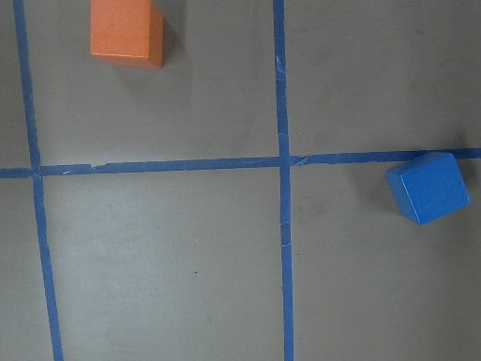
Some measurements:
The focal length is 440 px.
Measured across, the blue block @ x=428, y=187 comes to six centimetres.
